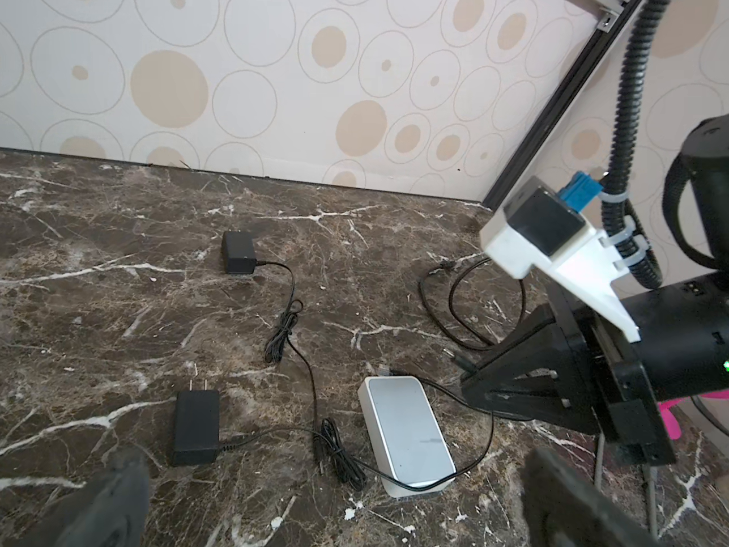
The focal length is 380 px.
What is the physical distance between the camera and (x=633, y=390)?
202mm

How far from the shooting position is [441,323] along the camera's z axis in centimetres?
56.0

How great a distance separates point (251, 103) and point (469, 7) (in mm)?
395

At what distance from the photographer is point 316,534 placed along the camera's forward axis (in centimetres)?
31.2

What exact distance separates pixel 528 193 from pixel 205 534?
0.309m

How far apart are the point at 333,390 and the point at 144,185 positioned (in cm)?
37.2

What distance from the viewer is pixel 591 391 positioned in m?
0.237

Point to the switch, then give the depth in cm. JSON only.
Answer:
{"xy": [408, 433], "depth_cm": 38.5}

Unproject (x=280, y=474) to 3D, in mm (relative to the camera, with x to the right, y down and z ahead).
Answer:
(-74, 161, 330)

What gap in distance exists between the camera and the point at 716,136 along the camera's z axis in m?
0.200

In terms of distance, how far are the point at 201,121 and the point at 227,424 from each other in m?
0.442

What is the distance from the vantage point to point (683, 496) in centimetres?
51.6

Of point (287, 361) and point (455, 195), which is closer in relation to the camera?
point (287, 361)

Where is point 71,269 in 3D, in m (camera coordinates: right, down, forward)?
(-0.308, -0.004, 0.374)

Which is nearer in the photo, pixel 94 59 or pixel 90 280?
pixel 90 280

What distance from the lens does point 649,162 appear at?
73.6cm

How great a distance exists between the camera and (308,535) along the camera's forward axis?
30.9 cm

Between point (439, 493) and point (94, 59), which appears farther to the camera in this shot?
point (94, 59)
